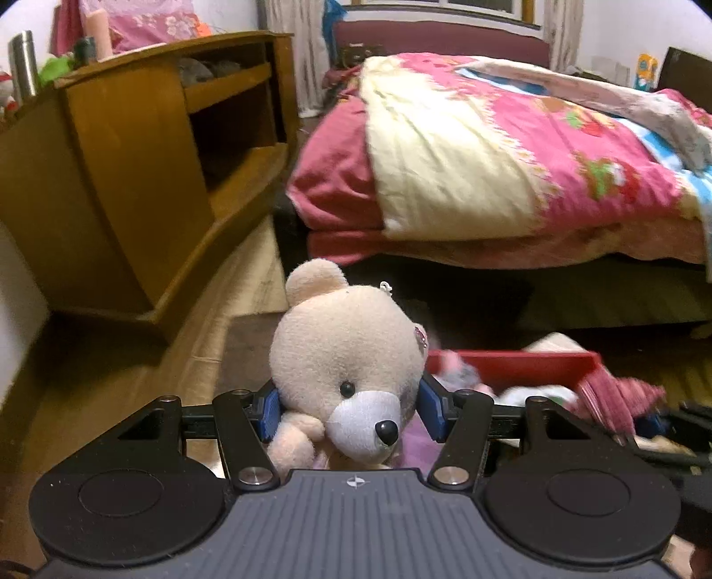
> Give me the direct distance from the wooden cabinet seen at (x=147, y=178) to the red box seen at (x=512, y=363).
687 millimetres
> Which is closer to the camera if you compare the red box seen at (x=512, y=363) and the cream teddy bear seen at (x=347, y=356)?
the cream teddy bear
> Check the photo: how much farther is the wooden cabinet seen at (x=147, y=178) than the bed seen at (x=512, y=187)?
225 millimetres
